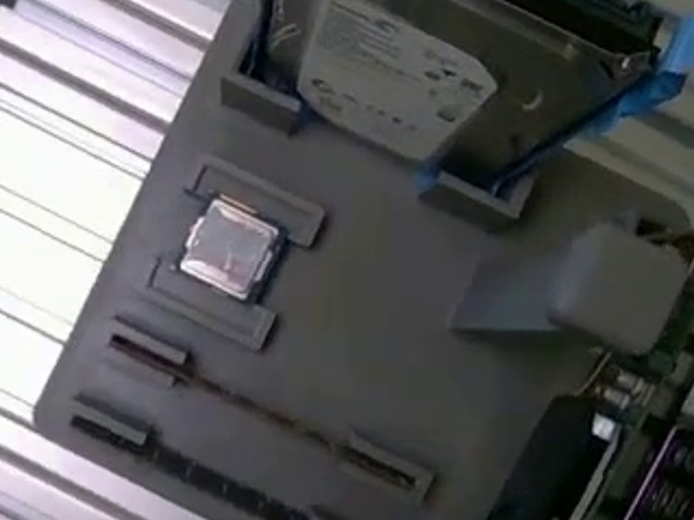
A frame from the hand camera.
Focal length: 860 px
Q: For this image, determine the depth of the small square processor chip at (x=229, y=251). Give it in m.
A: Approx. 0.351 m.
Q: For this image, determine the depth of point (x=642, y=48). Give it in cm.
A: Approx. 23.4 cm.
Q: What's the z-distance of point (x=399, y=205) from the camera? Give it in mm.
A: Approx. 374 mm.
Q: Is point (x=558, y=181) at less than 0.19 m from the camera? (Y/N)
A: N.
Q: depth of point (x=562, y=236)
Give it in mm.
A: Approx. 383 mm.
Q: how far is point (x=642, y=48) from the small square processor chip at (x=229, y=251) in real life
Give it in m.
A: Approx. 0.176 m.
